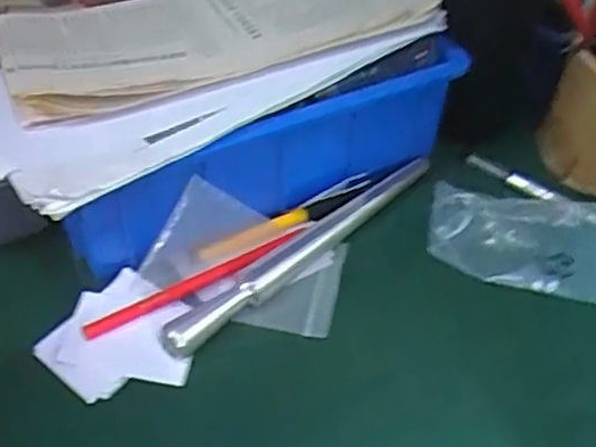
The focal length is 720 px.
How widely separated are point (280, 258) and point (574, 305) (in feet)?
0.581

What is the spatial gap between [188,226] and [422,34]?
0.197 m

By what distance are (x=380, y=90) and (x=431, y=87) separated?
4.7 centimetres

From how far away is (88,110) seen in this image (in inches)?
17.30

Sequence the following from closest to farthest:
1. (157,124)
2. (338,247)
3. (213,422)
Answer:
(213,422) → (157,124) → (338,247)

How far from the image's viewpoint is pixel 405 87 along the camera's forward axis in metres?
0.483

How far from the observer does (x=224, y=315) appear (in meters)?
0.427

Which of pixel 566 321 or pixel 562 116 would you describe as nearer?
pixel 566 321

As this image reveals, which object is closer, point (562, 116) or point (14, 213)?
point (14, 213)

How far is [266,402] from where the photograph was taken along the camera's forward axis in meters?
0.393

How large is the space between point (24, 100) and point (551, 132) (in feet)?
1.191

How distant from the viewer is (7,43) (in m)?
0.565

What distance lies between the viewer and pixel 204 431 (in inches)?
15.29

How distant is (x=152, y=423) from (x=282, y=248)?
13.2 cm

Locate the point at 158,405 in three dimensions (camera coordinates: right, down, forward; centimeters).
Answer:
(-7.8, 10.1, 39.7)

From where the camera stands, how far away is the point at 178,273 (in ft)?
1.514

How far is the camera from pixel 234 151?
437 millimetres

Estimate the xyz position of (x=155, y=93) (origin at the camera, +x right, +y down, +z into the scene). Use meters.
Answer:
(-0.090, -0.082, 0.447)

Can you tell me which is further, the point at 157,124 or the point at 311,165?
the point at 311,165

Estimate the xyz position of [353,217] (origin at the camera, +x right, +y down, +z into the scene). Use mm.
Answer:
(36, -4, 480)

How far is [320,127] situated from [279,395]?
6.69 inches

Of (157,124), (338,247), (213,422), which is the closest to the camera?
(213,422)

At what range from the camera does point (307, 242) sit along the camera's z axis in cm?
46.0
